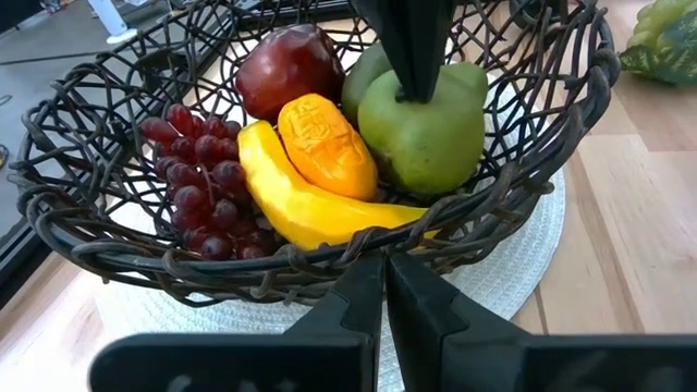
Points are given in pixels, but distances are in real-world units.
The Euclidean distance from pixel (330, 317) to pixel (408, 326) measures 0.9in.
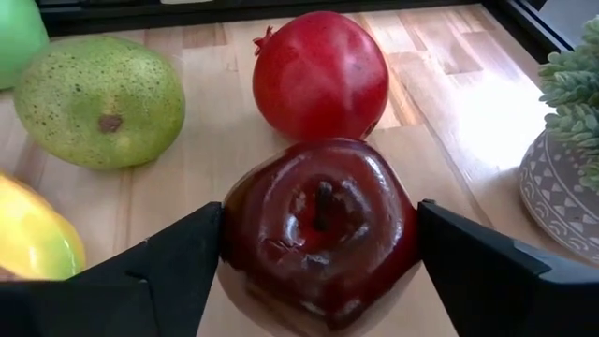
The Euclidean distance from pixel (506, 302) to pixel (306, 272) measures 1.9in.
